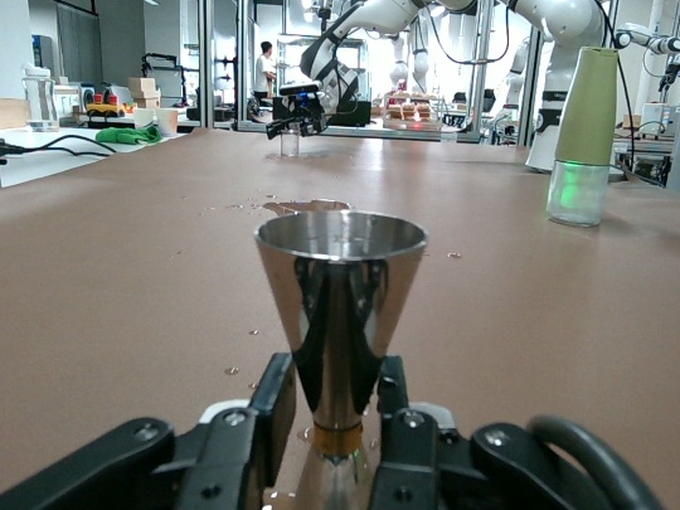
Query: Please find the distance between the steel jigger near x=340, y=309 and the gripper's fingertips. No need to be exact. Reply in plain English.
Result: From the end effector fingertips to the steel jigger near x=340, y=309 it is 6 centimetres.
